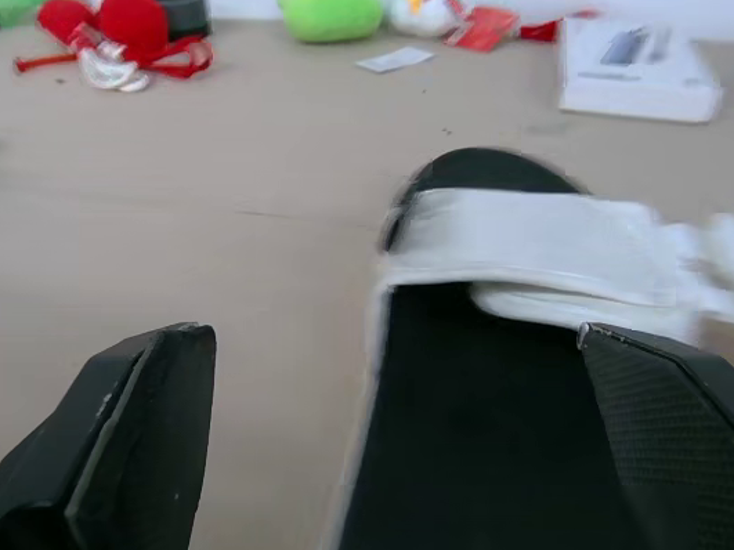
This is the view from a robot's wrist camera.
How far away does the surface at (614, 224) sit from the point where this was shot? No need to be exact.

213 millimeters

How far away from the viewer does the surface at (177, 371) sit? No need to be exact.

77 millimeters

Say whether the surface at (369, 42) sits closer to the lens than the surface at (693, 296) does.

no

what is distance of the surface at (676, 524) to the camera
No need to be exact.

73 millimeters

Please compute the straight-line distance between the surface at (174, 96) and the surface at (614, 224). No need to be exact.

354 millimeters

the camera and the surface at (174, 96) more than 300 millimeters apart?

yes

